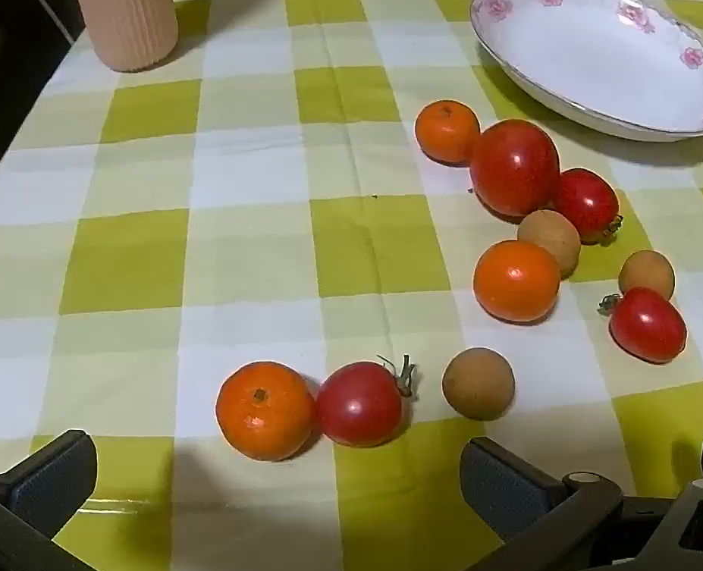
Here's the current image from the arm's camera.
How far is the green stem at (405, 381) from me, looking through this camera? ~7.9 in
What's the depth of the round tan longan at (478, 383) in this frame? ~7.4 in
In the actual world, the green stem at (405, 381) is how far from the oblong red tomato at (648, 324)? ~4.0 in
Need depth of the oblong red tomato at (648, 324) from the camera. ~8.1 in
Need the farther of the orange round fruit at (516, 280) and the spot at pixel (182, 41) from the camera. the spot at pixel (182, 41)
